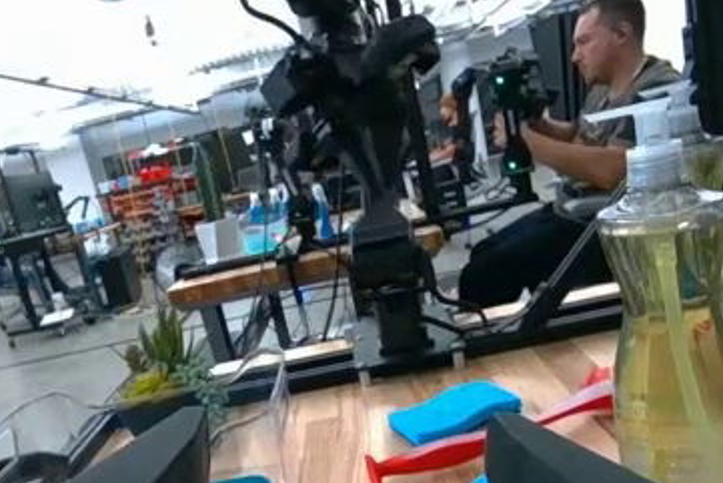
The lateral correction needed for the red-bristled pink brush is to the right.
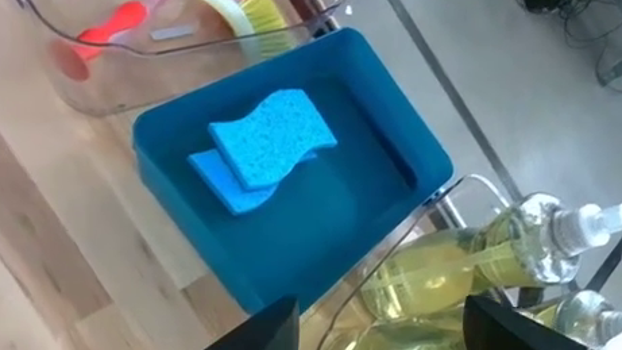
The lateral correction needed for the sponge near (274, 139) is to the left.
